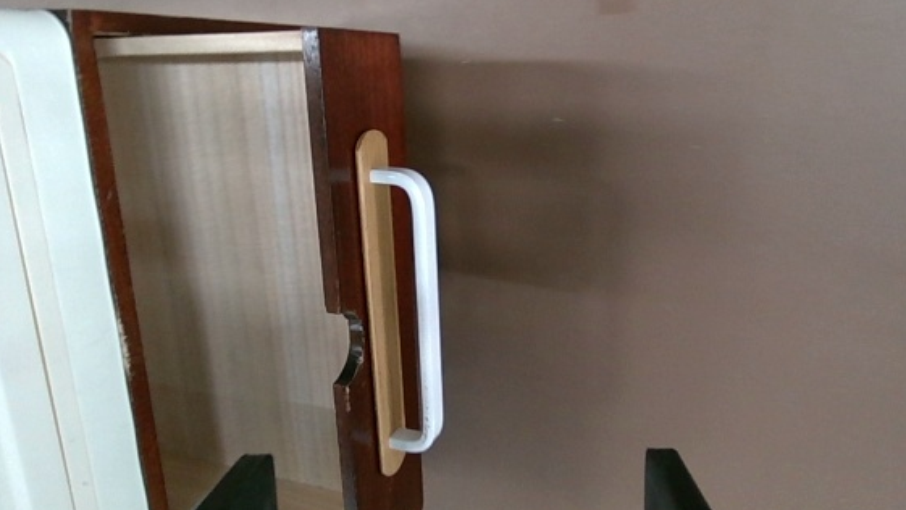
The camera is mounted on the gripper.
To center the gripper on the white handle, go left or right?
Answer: Left.
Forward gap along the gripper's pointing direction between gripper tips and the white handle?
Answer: 19.8 centimetres.
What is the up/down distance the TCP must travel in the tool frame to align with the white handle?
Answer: Down 10.9 centimetres.
